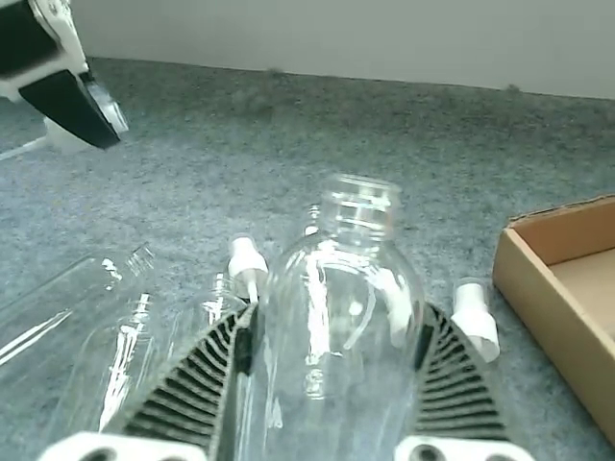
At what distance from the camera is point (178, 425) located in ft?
0.290

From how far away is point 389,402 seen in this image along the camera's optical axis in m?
0.120

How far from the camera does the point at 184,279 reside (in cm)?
26.8

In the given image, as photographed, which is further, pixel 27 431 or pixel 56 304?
pixel 56 304

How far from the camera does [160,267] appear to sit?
0.277 meters

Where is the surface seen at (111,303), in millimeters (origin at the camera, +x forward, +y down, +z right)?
(258, 43, -123)

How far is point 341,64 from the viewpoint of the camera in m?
0.447

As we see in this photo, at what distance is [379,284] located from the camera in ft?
0.408

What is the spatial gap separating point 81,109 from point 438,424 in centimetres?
20.7

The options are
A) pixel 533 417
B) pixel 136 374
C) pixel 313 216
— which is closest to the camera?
pixel 533 417

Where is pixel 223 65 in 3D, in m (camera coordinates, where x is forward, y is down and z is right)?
(0.501, -0.190, -0.110)

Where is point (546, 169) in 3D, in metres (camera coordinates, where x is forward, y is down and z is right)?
(0.313, -0.044, 0.163)

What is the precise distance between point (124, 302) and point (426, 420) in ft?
0.712

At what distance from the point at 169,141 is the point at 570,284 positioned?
1.080 feet

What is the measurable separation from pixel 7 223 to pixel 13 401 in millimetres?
161

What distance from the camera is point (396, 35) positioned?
0.408 m

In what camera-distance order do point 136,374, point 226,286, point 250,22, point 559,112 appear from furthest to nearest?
point 250,22, point 559,112, point 226,286, point 136,374

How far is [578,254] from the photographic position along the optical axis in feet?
0.809

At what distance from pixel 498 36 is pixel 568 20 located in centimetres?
5.4

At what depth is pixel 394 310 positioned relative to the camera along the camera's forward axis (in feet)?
0.399

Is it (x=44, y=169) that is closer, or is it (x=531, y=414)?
(x=531, y=414)

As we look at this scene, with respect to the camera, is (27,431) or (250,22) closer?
(27,431)

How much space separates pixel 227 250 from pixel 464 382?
0.683 feet
